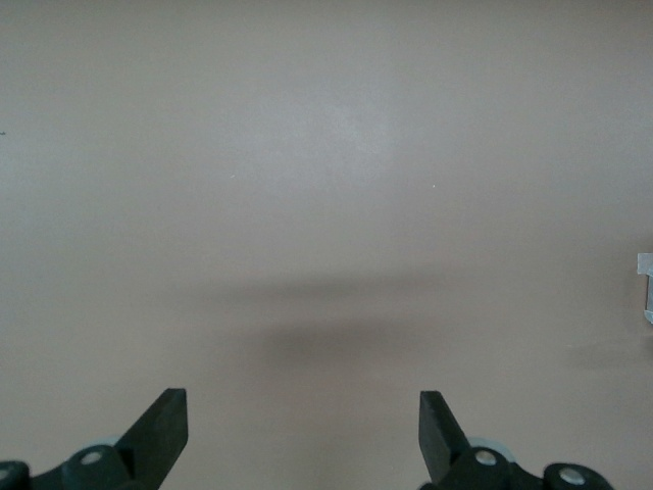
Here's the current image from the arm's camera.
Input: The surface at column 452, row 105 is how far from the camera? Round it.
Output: about 53 centimeters
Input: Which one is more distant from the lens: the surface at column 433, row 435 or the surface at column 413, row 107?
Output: the surface at column 413, row 107
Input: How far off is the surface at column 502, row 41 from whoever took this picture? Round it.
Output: about 52 centimeters
